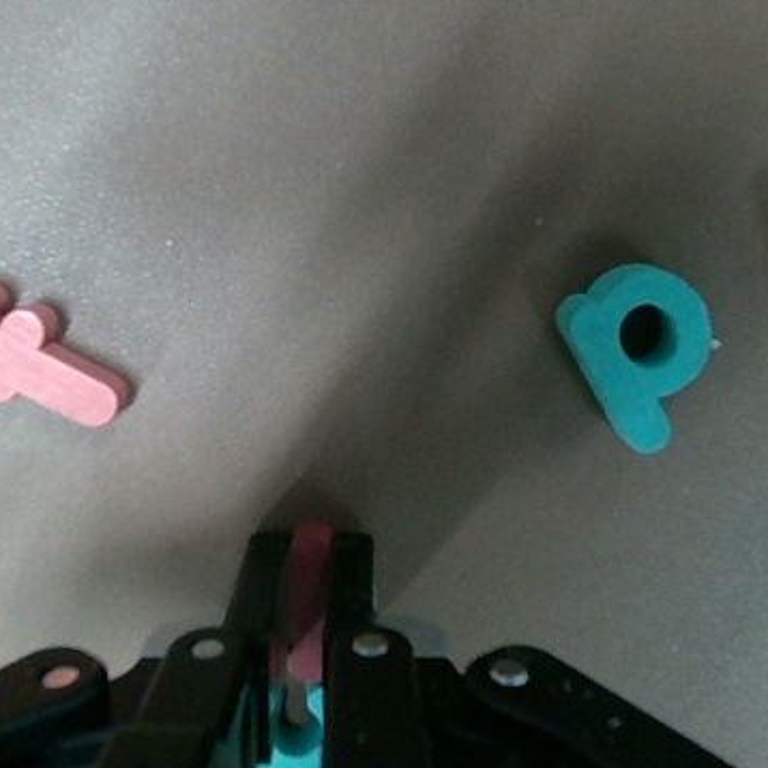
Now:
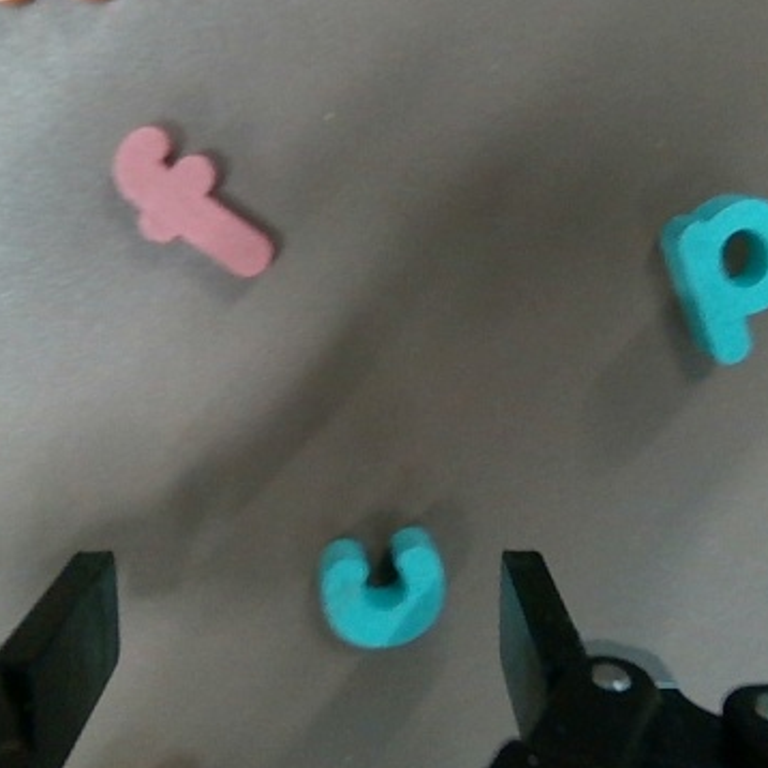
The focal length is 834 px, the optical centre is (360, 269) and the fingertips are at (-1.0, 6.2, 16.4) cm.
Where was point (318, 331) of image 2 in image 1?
[185, 473]
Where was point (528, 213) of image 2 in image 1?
[401, 313]
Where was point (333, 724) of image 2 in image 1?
out of view
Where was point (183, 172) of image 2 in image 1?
[12, 328]
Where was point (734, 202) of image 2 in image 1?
[627, 277]
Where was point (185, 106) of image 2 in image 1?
[15, 254]
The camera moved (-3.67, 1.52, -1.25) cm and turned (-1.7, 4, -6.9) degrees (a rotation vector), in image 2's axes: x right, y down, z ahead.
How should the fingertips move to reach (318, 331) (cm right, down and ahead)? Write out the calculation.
In image 1: (185, 473)
Lens distortion: small
Without the rotation = (185, 473) rotated by (1.7, -4, 6.9) degrees = (102, 424)
Shift in x = 102 - 318 = -216 px
Pixels from centre = 102 - 360 = -258 px
Depth = (focal length · move right - pixels from centre · move ahead) / shift = (834 · (-3.67) - (-258) · (-1.25)) / (-216) = (-3060.78 - 322.5) / (-216) = -3383.28 / (-216) = 15.7 cm
Right of the camera = (x - centre x) · depth / focal length = (318 - 360) · 15.7 / 834 = -0.8 cm
Down from the camera = (y - centre y) · depth / focal length = (331 - 269) · 15.7 / 834 = 1.2 cm
Offset = (right, down, depth) - fingertips = (-0.8, 1.2, 15.7) - (-1.0, 6.2, 16.4) = (0.2, -5.0, -0.7) cm
Is that point where the fingertips would close? no
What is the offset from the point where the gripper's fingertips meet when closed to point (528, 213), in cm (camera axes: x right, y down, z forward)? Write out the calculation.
In image 1: (401, 313)
Lens distortion: small
Without the rotation = (401, 313) rotated by (1.7, -4, 6.9) degrees = (339, 289)
Shift in x = 339 - 528 = -189 px
Pixels from centre = 339 - 360 = -21 px
Depth = (focal length · move right - pixels from centre · move ahead) / shift = (834 · (-3.67) - (-21) · (-1.25)) / (-189) = (-3060.78 - 26.25) / (-189) = -3087.03 / (-189) = 16.3 cm
Right of the camera = (x - centre x) · depth / focal length = (528 - 360) · 16.3 / 834 = 3.3 cm
Down from the camera = (y - centre y) · depth / focal length = (213 - 269) · 16.3 / 834 = -1.1 cm
Offset = (right, down, depth) - fingertips = (3.3, -1.1, 16.3) - (-1.0, 6.2, 16.4) = (4.3, -7.3, -0.1) cm
Is that point where the fingertips would close? no
